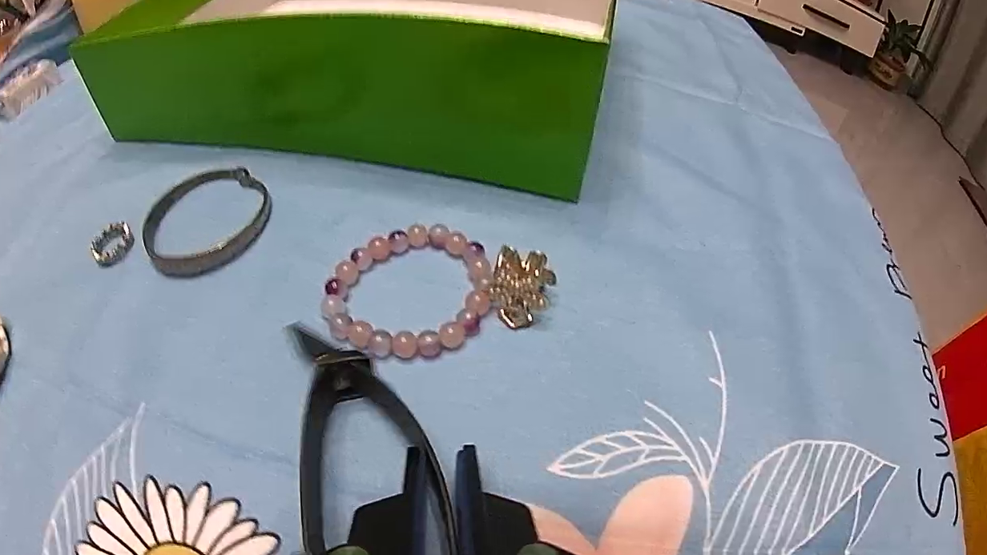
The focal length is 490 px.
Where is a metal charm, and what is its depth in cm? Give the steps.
Pixel: (521, 287)
Edge pixels: (514, 329), (529, 251)
Span in the image = sqrt((529 - 514)^2 + (329 - 251)^2) = 79 px
Physical span: about 2.6 cm
Depth = focal length * physical span / span in the image = 490 * 2.6 / 79 = 16.1 cm
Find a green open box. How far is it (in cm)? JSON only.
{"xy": [372, 62], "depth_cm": 16.0}
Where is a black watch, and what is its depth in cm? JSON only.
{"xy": [324, 422], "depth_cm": 14.2}
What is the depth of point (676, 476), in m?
0.130
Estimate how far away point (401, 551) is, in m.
0.084
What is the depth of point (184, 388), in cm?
14.9
